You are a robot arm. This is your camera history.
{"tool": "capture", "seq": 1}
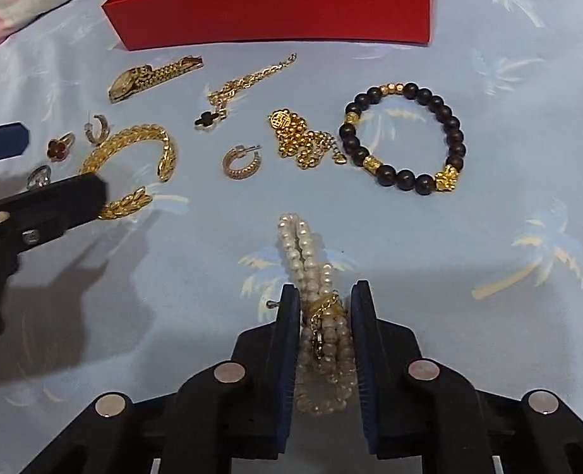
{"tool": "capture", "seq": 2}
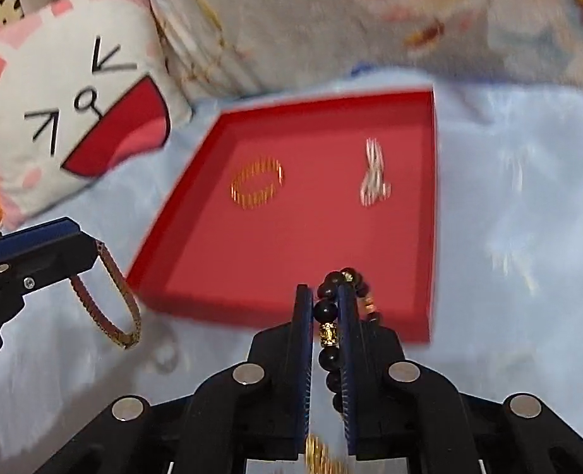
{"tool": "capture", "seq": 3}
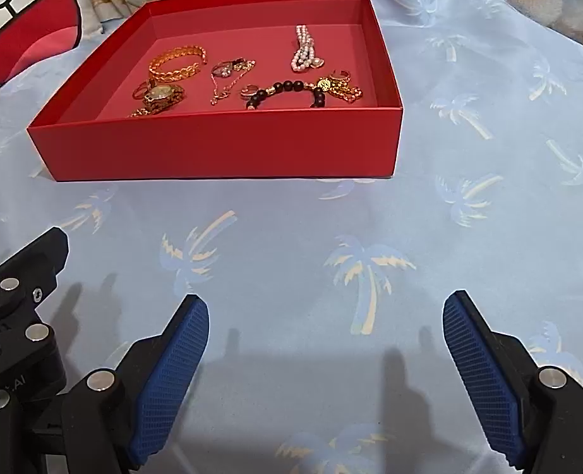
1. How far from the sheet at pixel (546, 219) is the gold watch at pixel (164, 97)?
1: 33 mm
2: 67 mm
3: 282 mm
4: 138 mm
3
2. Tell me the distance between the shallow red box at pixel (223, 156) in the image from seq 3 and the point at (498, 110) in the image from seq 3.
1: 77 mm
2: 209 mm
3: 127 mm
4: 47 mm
2
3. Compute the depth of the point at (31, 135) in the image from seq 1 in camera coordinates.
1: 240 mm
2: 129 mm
1
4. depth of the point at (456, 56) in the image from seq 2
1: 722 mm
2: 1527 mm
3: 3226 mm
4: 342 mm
4
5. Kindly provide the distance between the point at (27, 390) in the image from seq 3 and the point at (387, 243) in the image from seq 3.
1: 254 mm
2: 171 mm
2
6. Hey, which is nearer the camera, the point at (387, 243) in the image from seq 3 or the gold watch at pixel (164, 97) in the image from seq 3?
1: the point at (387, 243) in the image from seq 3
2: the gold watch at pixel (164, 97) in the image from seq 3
1
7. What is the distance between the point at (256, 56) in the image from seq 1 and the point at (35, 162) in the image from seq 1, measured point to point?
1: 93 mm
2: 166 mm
2
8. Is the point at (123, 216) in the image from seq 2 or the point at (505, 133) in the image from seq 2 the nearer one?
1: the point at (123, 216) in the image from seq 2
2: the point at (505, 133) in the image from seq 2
2
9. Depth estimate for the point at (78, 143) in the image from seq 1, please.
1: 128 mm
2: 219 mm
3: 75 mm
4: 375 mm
2
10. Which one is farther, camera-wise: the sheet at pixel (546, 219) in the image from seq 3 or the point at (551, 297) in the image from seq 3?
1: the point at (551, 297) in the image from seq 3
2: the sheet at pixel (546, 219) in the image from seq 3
2
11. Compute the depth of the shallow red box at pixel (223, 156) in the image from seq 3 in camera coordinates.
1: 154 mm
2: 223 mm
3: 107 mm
2
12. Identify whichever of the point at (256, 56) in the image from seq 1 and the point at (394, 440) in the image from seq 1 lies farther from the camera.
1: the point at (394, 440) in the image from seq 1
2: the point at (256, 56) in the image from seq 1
2
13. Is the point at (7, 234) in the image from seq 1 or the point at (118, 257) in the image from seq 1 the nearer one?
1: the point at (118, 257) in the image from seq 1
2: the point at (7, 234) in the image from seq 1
2
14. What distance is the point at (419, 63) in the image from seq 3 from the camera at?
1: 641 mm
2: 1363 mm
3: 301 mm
3
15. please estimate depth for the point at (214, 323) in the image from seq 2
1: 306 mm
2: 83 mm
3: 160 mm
1
